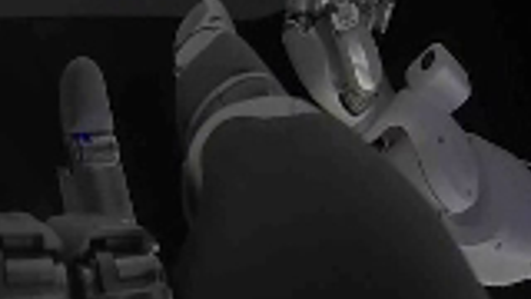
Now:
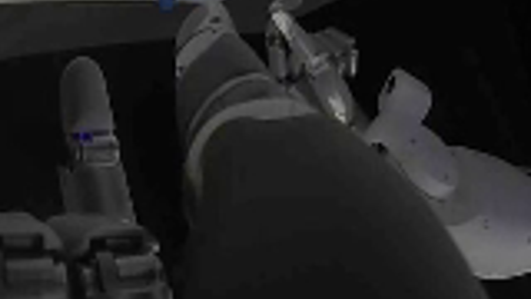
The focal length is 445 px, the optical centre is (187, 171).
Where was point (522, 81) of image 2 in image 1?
[509, 93]
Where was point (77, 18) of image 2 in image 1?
out of view
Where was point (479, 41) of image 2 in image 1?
[469, 50]
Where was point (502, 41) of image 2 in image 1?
[492, 52]
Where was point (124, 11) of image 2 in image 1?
out of view
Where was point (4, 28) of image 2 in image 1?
out of view
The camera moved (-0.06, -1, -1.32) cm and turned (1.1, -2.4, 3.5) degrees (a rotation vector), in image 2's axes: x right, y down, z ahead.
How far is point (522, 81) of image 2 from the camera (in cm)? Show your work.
Match in image 1: (509, 93)
Lens distortion: too large to triangulate
Depth ≈ 107.9 cm
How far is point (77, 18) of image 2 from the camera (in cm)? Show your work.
Match in image 1: out of view, so can't triangulate
Depth ≈ 43.1 cm
